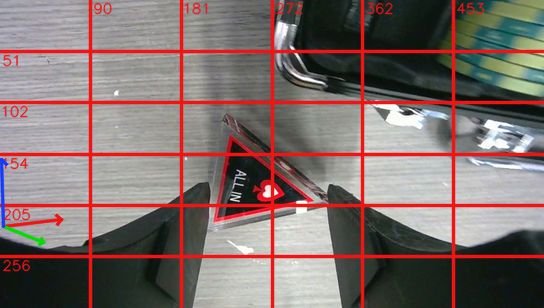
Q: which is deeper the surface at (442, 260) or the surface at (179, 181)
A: the surface at (179, 181)
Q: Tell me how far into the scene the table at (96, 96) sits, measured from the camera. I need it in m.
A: approximately 0.129 m
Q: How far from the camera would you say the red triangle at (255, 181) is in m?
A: approximately 0.137 m
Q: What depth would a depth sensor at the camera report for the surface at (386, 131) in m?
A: approximately 0.142 m
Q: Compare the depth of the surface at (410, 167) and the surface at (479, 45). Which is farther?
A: the surface at (410, 167)
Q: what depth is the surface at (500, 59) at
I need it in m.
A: approximately 0.078 m
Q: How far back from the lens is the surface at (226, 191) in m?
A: approximately 0.140 m
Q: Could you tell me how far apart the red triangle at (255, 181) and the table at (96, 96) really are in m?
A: approximately 0.084 m
